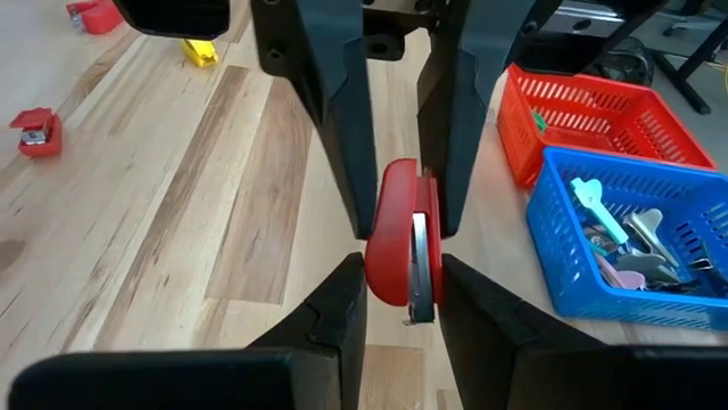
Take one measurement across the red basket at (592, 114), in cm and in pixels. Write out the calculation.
True span ≈ 15.3 cm
Opposite edges: (499, 130), (670, 110)
Span in the image = √((670 − 499)² + (130 − 110)²) = 172 px
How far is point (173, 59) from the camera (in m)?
0.338
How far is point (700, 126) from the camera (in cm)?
232.1
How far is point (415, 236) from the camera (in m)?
0.101
